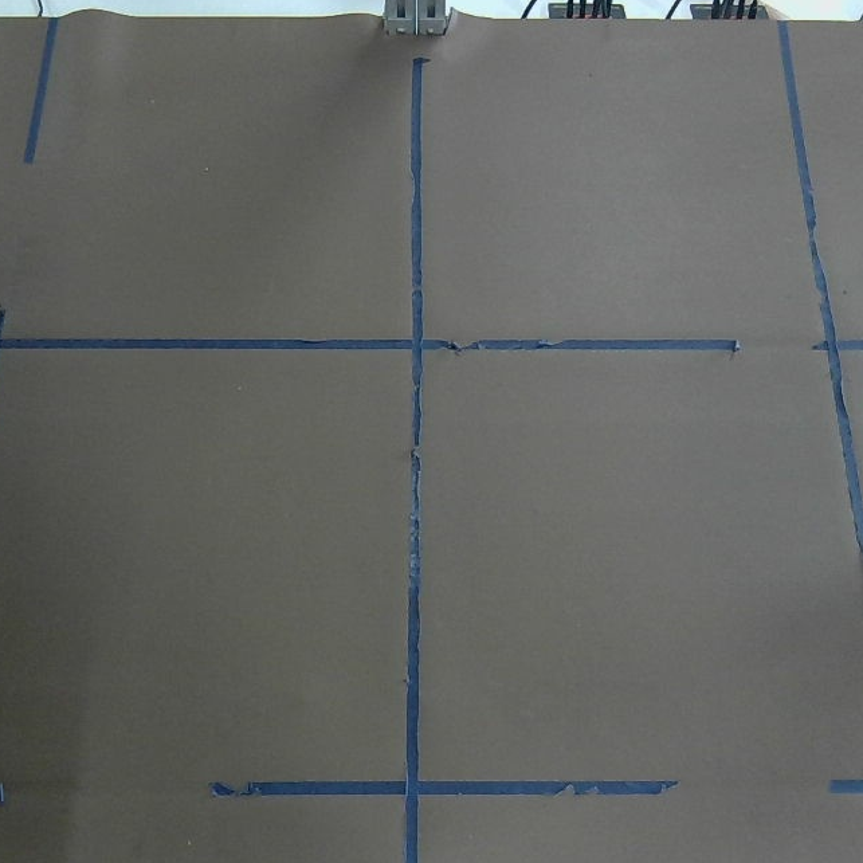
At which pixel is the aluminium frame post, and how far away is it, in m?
(414, 4), 0.991 m
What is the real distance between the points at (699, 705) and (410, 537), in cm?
28.2
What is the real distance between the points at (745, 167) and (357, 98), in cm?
41.4
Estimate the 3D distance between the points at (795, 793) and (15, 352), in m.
0.796
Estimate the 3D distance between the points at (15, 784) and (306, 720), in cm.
23.8
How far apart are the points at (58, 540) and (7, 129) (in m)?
0.459
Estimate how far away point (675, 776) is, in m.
0.763
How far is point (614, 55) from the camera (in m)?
1.026
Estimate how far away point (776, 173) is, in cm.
97.4
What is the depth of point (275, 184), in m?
0.966
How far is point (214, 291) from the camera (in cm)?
92.1
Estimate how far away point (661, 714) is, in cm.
78.4
